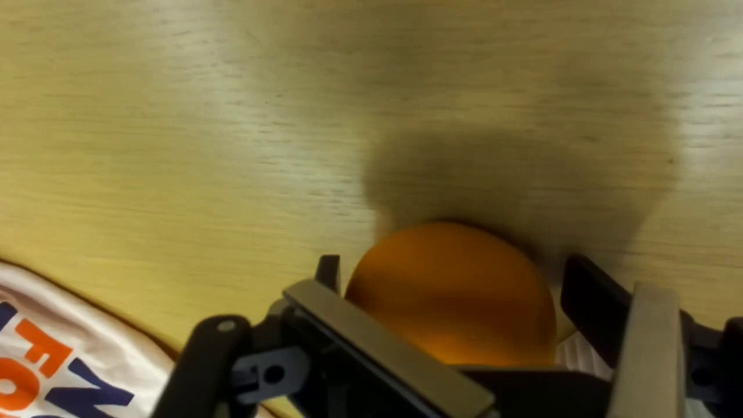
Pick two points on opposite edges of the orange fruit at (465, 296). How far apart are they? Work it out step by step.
Real size ≈ 6.6 cm
Edge pixels: (378, 243), (554, 350)
Size in pixels = √((554 - 378)² + (350 - 243)²) = 206 px
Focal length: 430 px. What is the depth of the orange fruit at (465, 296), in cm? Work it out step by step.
Distance = focal length × real size / size in pixels = 430 × 6.6 / 206 = 13.8 cm
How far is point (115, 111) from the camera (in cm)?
17.2
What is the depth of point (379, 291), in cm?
13.7
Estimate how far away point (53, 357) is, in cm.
26.6
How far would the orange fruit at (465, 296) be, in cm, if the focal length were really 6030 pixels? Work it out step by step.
Distance = focal length × real size / size in pixels = 6030 × 6.6 / 206 = 193.2 cm
